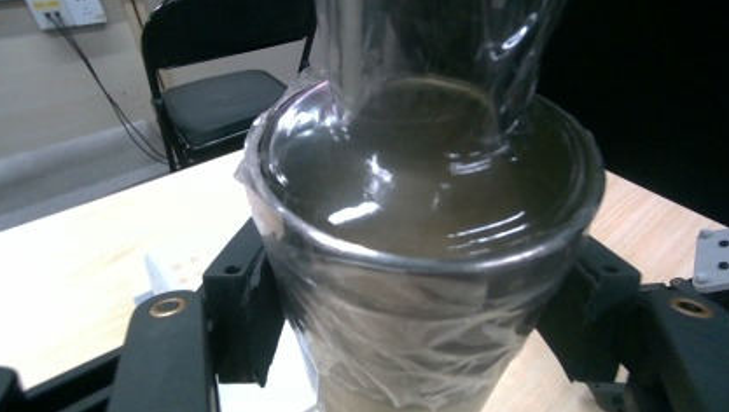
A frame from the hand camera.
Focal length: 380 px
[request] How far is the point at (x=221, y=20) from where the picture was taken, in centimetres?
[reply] Measured from the camera, the point at (x=221, y=20) is 85.3 cm away.
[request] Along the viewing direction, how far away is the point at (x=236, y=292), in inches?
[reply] The camera sees the point at (x=236, y=292) at a depth of 2.8 in.
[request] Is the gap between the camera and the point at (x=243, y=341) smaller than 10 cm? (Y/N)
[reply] Y.
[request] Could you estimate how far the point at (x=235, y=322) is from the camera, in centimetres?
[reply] In camera coordinates, the point at (x=235, y=322) has a depth of 7.1 cm.
